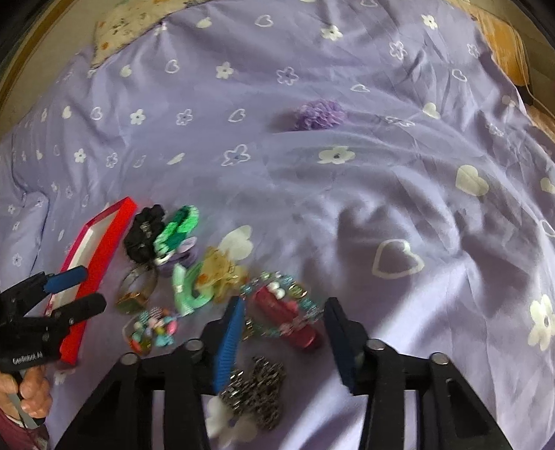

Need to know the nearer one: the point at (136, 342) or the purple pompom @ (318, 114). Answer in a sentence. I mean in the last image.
The point at (136, 342) is in front.
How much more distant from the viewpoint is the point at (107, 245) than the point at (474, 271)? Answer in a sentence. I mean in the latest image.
My estimate is 15.7 cm.
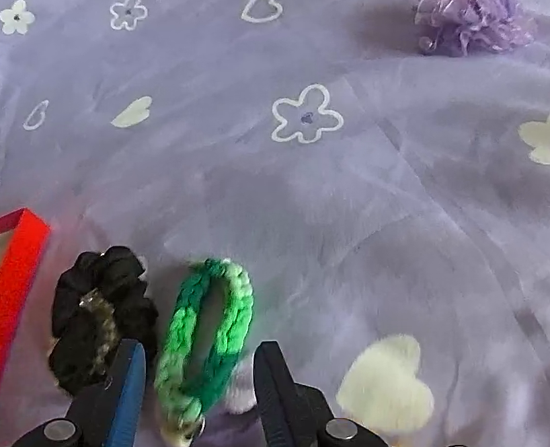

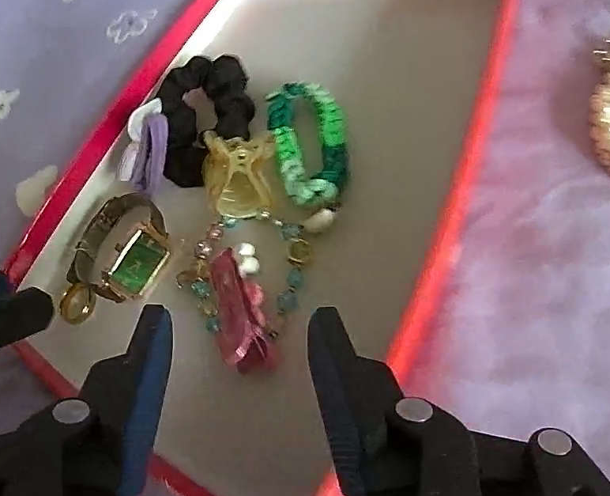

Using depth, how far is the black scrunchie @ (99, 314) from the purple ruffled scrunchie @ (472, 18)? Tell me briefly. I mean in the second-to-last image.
Close to 26.4 cm.
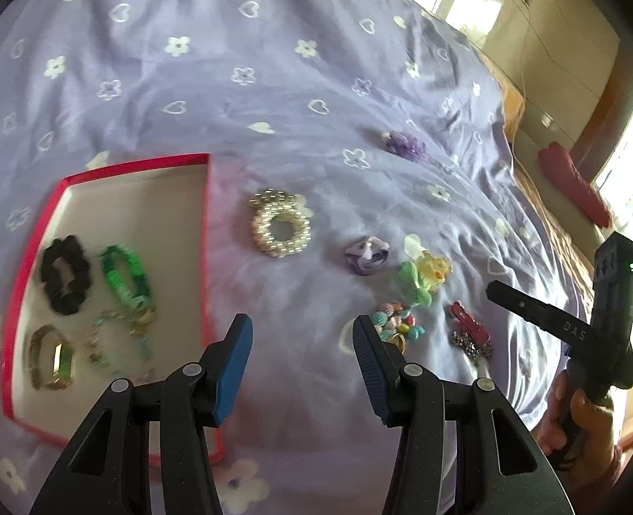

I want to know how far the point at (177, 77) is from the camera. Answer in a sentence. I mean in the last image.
I'd say 30.4 cm.
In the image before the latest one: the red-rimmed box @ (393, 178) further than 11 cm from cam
yes
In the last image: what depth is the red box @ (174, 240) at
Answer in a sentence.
I'd say 20.8 cm.
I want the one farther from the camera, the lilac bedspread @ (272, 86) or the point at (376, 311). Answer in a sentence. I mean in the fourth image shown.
I'd go with the lilac bedspread @ (272, 86).
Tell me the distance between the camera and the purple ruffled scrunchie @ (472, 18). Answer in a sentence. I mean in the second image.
The depth is 20.5 cm.
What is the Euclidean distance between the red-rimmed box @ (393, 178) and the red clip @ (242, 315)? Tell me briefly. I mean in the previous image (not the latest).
About 8.2 cm apart.
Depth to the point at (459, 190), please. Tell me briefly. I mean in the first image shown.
Around 15.9 cm.
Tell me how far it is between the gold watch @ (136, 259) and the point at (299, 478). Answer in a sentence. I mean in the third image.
I get 12.3 cm.
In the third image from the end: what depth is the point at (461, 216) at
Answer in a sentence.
Its depth is about 16.4 cm.
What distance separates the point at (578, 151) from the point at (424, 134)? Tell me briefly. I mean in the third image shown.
6.8 cm
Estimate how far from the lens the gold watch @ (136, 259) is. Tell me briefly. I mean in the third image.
21.3 cm from the camera.
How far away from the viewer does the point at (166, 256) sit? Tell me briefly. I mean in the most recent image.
19.8 cm, roughly.
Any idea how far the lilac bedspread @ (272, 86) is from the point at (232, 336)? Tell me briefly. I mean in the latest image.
Roughly 44.5 cm in a straight line.
